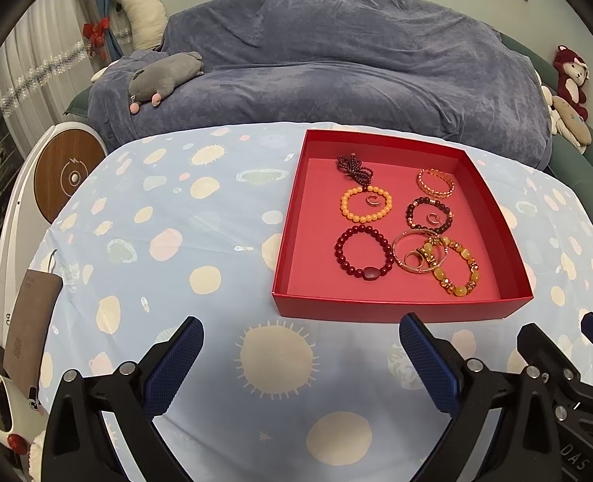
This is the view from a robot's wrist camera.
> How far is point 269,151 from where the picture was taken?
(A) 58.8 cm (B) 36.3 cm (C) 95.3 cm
B
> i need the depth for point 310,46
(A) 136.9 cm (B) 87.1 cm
B
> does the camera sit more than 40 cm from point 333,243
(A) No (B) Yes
A
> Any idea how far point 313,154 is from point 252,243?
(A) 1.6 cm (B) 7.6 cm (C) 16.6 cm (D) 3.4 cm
C
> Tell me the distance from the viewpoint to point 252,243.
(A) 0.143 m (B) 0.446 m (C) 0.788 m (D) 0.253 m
D
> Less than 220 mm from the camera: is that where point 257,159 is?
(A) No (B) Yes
A
